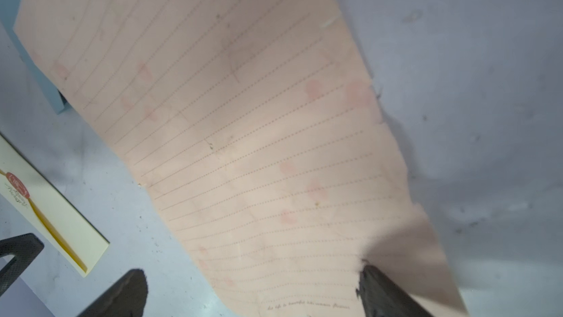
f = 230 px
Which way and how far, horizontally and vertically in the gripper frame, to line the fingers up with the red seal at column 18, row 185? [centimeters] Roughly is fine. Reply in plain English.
Go 24 cm left and 5 cm down.
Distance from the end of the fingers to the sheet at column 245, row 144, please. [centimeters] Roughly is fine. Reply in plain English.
5 cm from the fingertips.
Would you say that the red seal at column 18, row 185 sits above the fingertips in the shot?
Yes.
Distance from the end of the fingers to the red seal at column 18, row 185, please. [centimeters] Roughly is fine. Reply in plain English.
27 cm from the fingertips.
